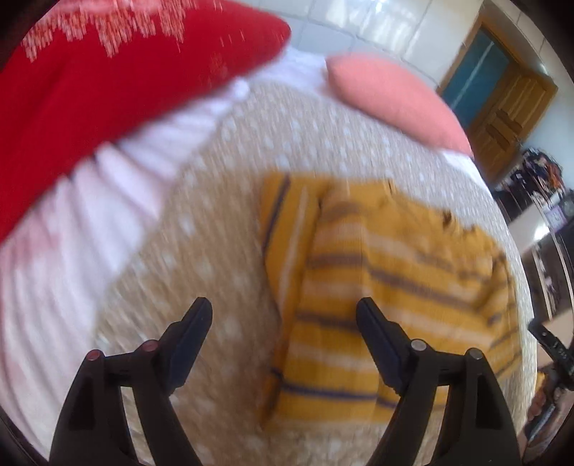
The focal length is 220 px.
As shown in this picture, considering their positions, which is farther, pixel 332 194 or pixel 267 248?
pixel 332 194

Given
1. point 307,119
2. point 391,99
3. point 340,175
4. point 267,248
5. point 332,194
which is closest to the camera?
point 267,248

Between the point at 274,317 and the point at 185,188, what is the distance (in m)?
0.133

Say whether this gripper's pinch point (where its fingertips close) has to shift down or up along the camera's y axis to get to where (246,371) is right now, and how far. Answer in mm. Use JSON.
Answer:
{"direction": "down", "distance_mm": 50}

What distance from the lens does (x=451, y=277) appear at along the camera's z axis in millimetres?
169

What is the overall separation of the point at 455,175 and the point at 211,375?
0.633 metres

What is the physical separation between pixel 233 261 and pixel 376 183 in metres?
0.198

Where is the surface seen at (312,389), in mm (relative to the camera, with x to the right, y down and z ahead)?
(15, 78, 96)

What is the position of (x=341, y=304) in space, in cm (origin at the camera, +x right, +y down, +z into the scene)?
(3.3, 3.7, 12.3)

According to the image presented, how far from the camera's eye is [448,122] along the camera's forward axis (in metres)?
0.355

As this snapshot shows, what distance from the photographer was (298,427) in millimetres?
84

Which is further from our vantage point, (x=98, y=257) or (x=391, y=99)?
(x=391, y=99)

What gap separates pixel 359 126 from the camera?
34.7 cm

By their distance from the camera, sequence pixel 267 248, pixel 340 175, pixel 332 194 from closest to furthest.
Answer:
pixel 267 248
pixel 332 194
pixel 340 175

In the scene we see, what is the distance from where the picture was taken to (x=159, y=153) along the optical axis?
204mm

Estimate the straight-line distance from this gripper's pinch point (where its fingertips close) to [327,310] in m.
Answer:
0.027

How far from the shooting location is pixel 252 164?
22.6 centimetres

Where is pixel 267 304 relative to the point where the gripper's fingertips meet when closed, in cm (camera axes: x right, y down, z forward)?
(-1.2, 1.1, 2.2)

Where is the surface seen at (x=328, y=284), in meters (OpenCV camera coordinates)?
(0.027, 0.027, 0.135)

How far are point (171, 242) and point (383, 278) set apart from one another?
0.162 m

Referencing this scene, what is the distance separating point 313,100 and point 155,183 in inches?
12.69

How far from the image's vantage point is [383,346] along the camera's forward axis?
7.9 centimetres

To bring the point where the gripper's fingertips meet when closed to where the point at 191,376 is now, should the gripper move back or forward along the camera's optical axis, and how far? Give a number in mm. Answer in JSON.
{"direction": "back", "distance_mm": 20}

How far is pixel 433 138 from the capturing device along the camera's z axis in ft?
1.306

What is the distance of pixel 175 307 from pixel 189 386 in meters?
0.054

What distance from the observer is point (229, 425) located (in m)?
0.099

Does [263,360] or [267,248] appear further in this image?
[267,248]
